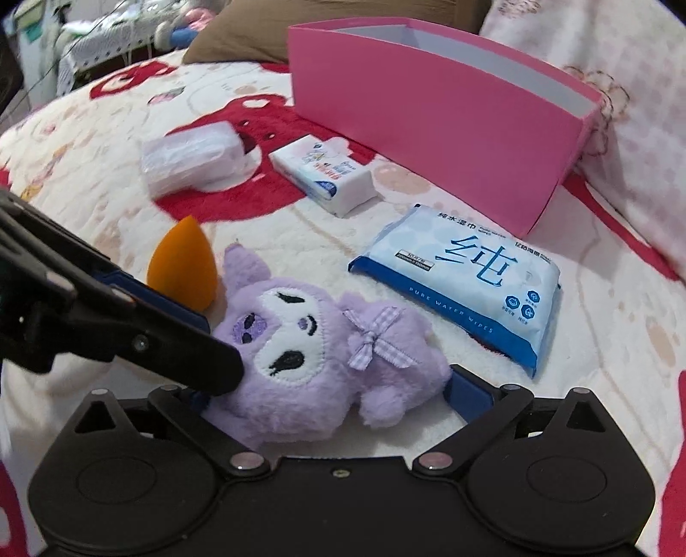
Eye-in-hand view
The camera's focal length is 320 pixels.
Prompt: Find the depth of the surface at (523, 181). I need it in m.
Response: Depth: 0.184 m.

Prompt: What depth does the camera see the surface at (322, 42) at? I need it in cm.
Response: About 22.1 cm.

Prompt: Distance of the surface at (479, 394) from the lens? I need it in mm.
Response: I'd estimate 96 mm.

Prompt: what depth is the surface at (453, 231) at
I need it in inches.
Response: Somewhere near 7.5 in.

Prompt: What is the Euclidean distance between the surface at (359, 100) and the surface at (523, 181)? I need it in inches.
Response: approx 6.2 in

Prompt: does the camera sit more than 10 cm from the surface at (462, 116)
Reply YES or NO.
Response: YES

